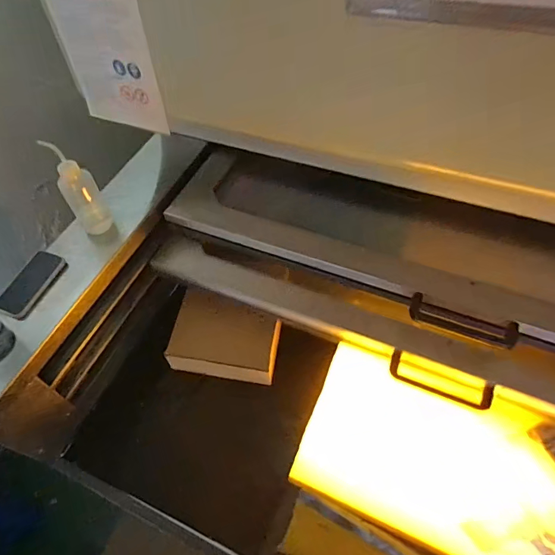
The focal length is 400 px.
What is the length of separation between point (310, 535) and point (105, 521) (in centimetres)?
97.9

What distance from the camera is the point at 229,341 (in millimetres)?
1015

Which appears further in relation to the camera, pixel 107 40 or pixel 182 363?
pixel 182 363

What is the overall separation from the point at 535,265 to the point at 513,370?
24.0 cm

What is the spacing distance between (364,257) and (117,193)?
69.3 cm

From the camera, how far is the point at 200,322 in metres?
1.03

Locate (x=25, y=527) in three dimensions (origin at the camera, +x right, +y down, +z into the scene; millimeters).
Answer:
(-860, 856, 1263)

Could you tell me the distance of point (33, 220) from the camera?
149.2cm

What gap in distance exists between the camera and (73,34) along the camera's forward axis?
0.74 meters

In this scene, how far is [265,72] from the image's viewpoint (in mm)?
774

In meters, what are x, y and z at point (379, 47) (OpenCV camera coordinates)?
(0.150, -0.344, 0.643)

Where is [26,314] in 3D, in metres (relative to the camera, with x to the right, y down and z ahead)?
(-0.520, 0.078, 0.789)

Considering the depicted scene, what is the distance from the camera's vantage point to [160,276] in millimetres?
1035

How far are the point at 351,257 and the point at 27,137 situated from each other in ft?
3.96

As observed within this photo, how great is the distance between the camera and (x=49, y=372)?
80.5 centimetres

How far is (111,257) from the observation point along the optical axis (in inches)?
35.33

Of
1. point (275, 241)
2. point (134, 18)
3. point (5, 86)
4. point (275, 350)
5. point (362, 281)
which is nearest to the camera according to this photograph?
point (134, 18)

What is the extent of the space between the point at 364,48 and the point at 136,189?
0.66 metres

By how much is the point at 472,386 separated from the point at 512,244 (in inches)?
14.87

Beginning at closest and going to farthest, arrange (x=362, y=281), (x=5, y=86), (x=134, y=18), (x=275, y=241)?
(x=134, y=18), (x=362, y=281), (x=275, y=241), (x=5, y=86)

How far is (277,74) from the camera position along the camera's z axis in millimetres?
765

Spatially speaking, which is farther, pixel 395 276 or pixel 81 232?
pixel 395 276

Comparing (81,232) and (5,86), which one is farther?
(5,86)
